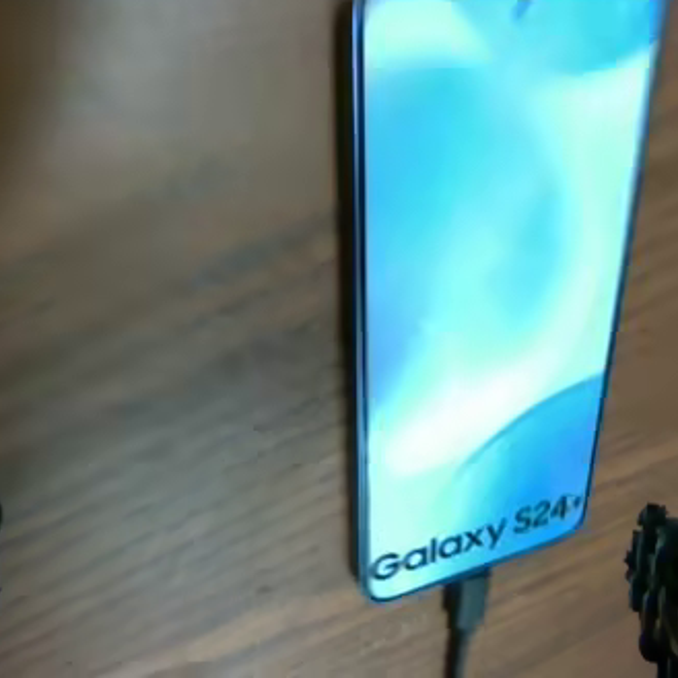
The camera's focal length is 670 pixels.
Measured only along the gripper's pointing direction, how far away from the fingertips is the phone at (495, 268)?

Roughly 6.9 centimetres ahead of the tips.

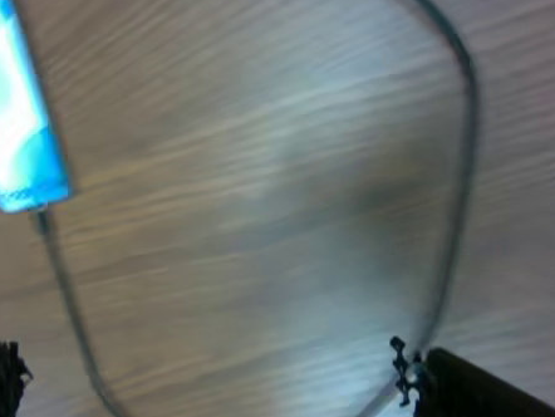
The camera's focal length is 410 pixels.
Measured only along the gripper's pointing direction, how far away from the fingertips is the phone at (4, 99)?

Roughly 24.8 centimetres ahead of the tips.

